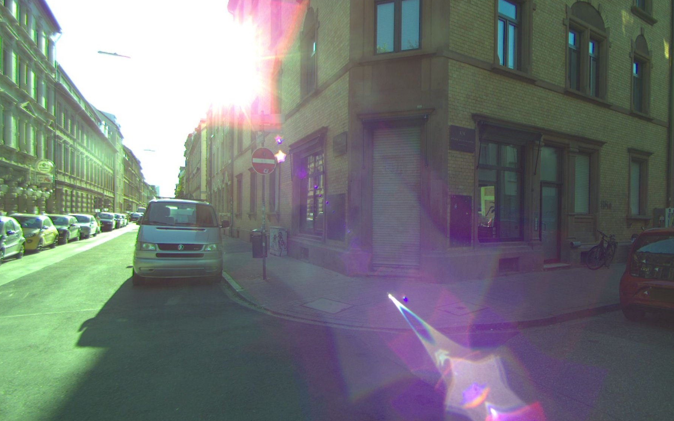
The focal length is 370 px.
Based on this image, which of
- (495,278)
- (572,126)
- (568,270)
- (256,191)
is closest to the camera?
(495,278)

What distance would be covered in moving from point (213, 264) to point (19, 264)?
6.00m

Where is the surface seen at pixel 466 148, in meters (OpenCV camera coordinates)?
(2.91, -1.35, 8.30)

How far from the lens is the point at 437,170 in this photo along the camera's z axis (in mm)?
7881

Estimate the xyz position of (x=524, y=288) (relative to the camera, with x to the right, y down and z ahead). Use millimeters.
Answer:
(3612, 1435, 7052)

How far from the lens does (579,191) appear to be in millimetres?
11243

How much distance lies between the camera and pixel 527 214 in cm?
963

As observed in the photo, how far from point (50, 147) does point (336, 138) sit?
29.9 metres

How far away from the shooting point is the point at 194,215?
9618 millimetres

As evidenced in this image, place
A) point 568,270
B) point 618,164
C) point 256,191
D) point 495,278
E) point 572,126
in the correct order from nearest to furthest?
point 495,278, point 568,270, point 572,126, point 618,164, point 256,191

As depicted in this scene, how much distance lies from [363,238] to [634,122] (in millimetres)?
11121

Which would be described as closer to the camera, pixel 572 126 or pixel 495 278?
pixel 495 278

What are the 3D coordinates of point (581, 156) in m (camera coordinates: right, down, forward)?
(7.44, -1.59, 11.22)

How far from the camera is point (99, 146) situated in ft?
163

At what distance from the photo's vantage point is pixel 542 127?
9736 mm

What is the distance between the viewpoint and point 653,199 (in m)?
13.5

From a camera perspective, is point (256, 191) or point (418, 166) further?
point (256, 191)

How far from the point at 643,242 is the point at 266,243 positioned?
39.8 feet

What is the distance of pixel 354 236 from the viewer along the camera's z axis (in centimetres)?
844

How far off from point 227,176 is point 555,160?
19136 mm

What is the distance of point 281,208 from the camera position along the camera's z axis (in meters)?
13.3

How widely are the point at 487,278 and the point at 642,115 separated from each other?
396 inches
